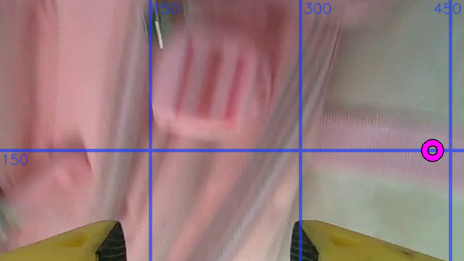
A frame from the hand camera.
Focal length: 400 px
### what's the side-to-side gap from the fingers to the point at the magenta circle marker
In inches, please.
right 3.6

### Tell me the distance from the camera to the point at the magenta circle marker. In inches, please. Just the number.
6.4

